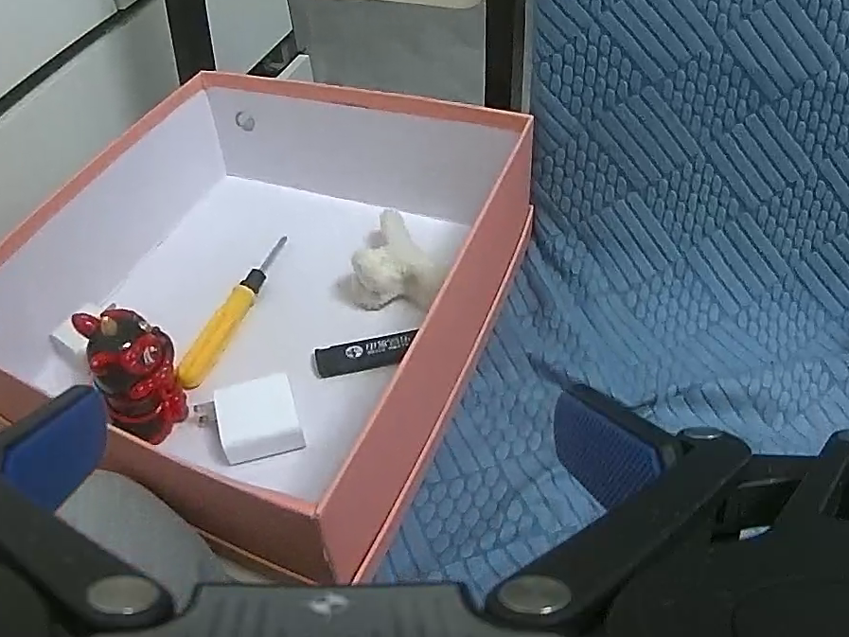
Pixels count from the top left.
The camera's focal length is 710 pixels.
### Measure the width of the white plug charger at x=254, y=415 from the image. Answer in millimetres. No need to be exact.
52 millimetres.

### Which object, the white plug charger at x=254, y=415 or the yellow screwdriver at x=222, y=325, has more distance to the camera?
The yellow screwdriver.

